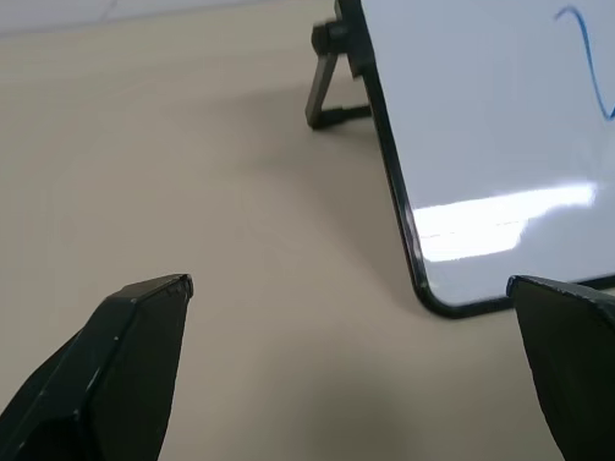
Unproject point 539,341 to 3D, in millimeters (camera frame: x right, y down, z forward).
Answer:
(44, 21, 90)

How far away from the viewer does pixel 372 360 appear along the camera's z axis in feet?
0.541

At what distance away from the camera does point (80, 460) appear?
0.060m

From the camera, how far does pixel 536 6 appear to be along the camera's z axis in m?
0.197

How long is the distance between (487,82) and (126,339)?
0.171 metres

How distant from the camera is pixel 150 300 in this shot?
80 mm

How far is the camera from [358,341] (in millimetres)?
173

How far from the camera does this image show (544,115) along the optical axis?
187 mm

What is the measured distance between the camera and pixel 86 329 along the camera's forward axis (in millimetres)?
69

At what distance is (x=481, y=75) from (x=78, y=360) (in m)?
0.178

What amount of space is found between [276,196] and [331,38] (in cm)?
8.0

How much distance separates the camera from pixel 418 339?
6.73 inches

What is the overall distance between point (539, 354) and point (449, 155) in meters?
0.108

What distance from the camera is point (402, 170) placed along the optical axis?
0.184m

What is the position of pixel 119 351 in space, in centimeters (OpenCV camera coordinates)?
(-2.6, 1.7, 6.6)

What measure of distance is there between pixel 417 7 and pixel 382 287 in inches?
4.47

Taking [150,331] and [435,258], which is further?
[435,258]

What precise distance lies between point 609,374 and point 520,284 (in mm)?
33

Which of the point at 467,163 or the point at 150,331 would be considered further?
the point at 467,163

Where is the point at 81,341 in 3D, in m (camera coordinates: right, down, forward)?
(-0.032, 0.016, 0.067)
